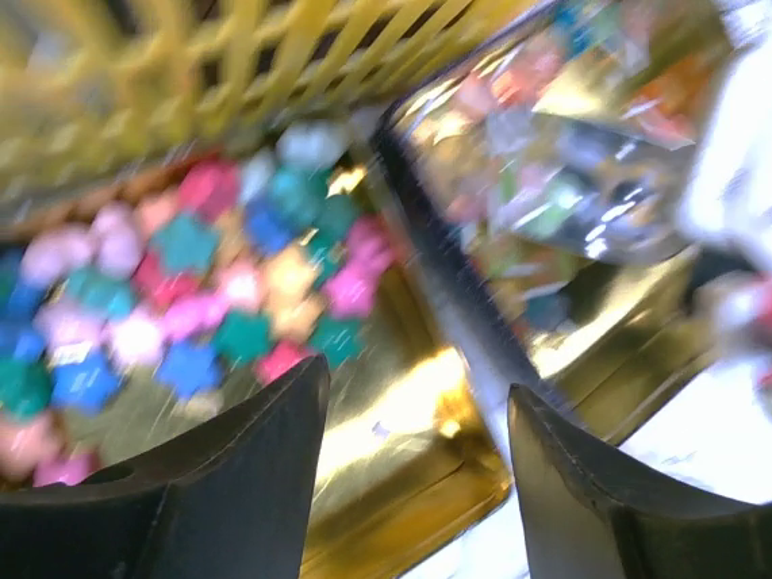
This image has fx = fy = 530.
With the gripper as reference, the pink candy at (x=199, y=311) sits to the left.
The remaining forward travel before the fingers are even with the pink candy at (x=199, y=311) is 5.2 centimetres.
